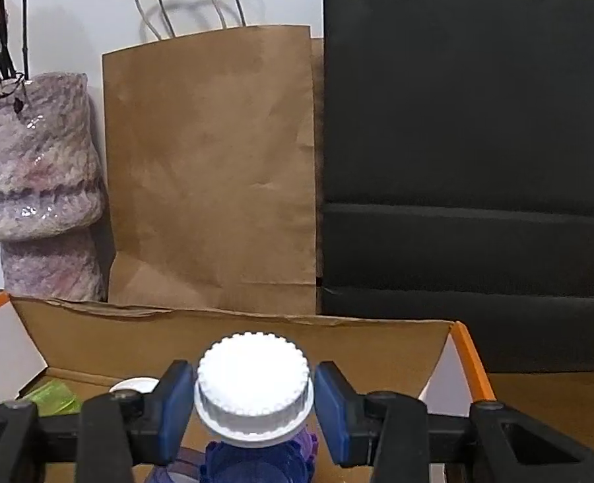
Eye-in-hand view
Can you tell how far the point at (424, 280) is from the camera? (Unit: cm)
35.4 cm
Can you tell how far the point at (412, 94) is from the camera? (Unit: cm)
32.6 cm
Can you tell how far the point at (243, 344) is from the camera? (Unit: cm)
15.1 cm
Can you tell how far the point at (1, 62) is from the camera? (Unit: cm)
37.3 cm
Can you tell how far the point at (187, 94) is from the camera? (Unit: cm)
40.1 cm
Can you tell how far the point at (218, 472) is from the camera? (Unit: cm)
20.2 cm
